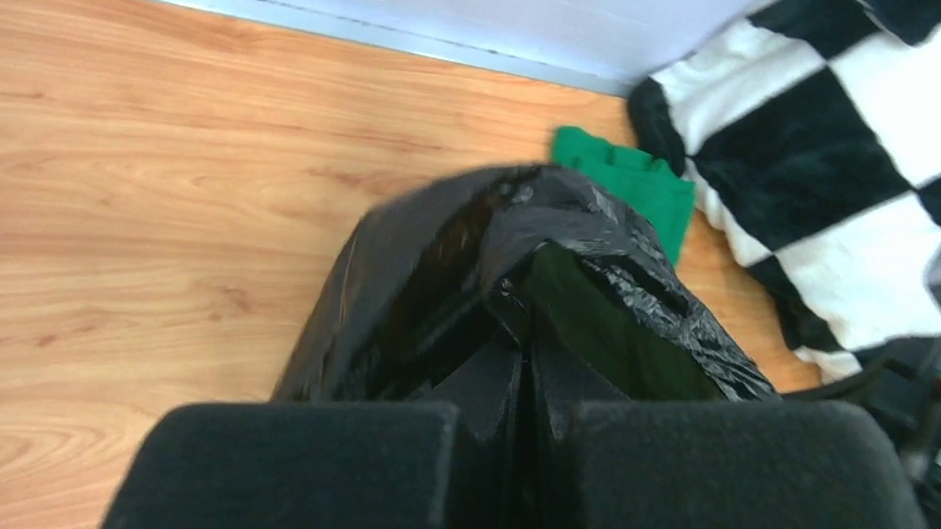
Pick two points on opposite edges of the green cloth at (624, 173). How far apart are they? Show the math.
Actual span ≈ 16.4 cm
Edge pixels: (570, 127), (686, 226)
Span in the image = √((686 − 570)² + (226 − 127)²) = 153 px
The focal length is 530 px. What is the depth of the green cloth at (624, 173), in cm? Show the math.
Distance from the camera = focal length × actual span ÷ span in the image = 530 × 16.4 ÷ 153 = 56.8 cm
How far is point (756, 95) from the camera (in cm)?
54.2
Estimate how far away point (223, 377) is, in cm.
38.6
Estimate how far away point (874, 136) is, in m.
0.495
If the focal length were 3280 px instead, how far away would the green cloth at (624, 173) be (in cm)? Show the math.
Distance from the camera = focal length × actual span ÷ span in the image = 3280 × 16.4 ÷ 153 = 351.6 cm
